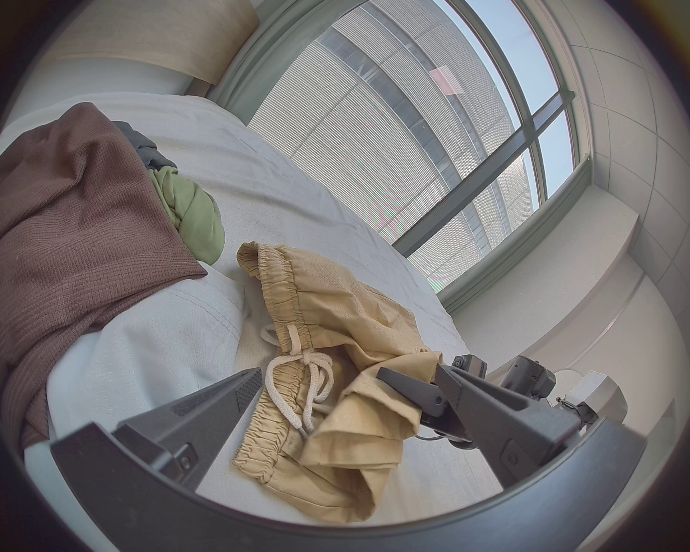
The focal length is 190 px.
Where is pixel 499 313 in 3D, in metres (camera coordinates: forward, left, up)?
(1.423, -1.470, -0.341)

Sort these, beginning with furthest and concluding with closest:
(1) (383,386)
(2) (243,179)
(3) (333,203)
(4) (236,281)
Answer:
(3) (333,203) → (2) (243,179) → (4) (236,281) → (1) (383,386)

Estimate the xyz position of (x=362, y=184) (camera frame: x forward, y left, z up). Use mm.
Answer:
(1107, -118, 596)

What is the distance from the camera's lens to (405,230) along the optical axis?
1.369m

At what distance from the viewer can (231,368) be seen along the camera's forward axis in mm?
117

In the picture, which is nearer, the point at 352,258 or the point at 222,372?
the point at 222,372

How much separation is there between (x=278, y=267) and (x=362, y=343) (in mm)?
104

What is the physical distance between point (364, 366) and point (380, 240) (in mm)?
919

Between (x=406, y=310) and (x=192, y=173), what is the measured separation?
0.560 meters

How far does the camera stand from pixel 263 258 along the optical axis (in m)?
0.158

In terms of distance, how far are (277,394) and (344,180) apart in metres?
1.168

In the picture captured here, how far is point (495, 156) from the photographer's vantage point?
94.0cm

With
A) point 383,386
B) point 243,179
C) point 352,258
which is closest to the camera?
point 383,386

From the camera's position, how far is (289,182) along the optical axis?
532 millimetres

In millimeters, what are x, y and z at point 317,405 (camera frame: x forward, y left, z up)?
(138, 23, -109)

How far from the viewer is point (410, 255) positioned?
1509 mm

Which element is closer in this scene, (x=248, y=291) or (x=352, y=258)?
(x=248, y=291)

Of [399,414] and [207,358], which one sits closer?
[207,358]

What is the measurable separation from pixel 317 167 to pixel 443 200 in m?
0.909

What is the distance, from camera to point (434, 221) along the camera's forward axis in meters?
1.230

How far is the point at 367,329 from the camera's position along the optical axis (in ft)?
0.556

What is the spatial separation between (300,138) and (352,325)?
1.087 meters

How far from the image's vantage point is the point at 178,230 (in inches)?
5.09
